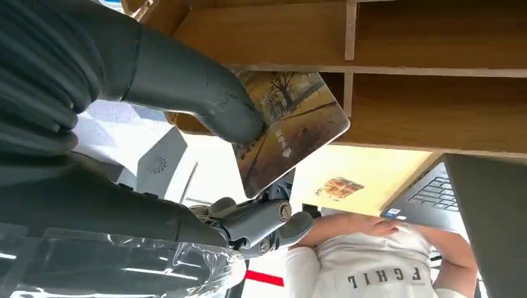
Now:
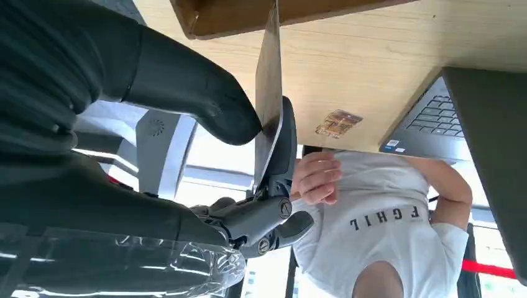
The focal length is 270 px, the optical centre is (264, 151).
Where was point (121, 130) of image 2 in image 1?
[124, 159]
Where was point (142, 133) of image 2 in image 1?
[143, 168]
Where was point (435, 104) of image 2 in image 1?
[437, 184]
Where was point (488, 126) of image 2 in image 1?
[490, 225]
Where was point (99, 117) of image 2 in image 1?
[102, 147]
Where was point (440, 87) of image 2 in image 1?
[441, 170]
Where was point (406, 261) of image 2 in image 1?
out of view
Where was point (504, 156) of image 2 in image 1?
[510, 263]
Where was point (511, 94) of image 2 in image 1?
[513, 188]
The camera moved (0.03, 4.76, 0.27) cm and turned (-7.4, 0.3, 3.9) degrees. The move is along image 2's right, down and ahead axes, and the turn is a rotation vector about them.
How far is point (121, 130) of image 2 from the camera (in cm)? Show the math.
Same point in image 1: (124, 159)
Lens distortion: small
Without the rotation = (124, 159) rotated by (7.4, -0.3, -3.9) degrees = (122, 134)
Disparity in y = 134 - 130 = 4 px, too small to triangulate
Estimated depth ≈ 288.6 cm
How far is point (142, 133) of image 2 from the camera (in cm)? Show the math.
Same point in image 1: (143, 168)
Lens distortion: small
Without the rotation = (143, 168) rotated by (7.4, -0.3, -3.9) degrees = (142, 141)
Disparity in y = 141 - 133 = 8 px, too small to triangulate
Estimated depth ≈ 130.7 cm
